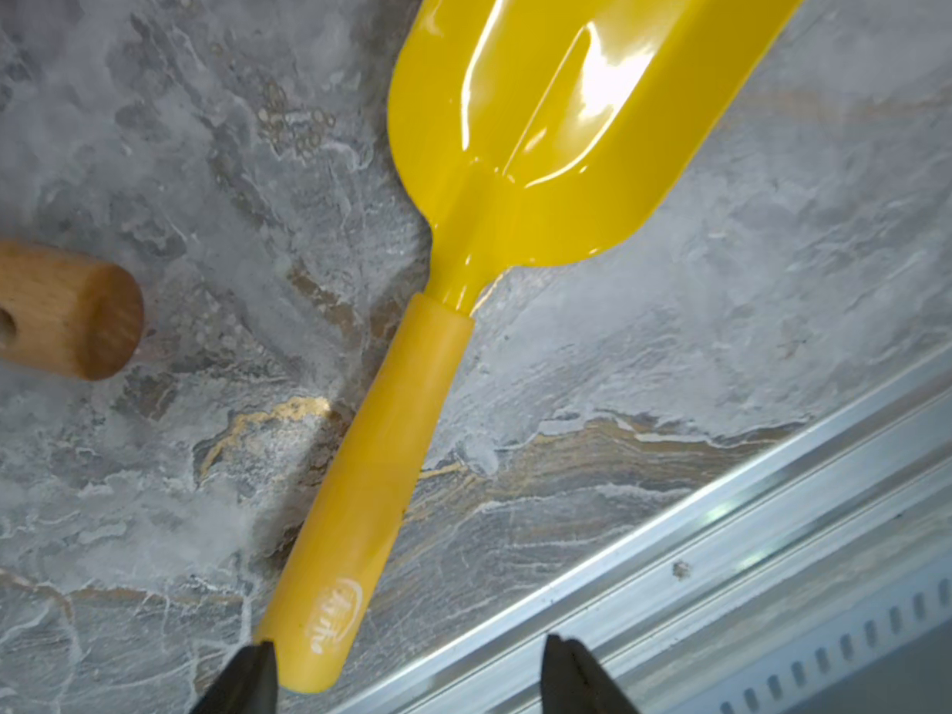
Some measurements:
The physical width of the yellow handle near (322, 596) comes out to 2.2 centimeters.
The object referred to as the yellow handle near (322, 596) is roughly 10.0 centimeters long.
